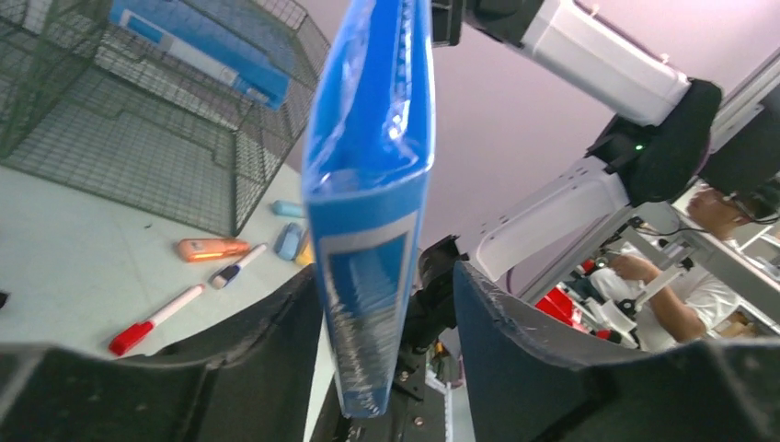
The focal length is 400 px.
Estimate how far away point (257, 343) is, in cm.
7.5
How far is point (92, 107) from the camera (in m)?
0.51
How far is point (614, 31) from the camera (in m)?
0.37
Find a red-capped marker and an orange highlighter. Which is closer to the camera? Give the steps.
Red-capped marker: pixel (131, 336), depth ≈ 30.2 cm
Orange highlighter: pixel (210, 249), depth ≈ 43.2 cm
Compare the depths: 30.2 < 43.2
Answer: red-capped marker
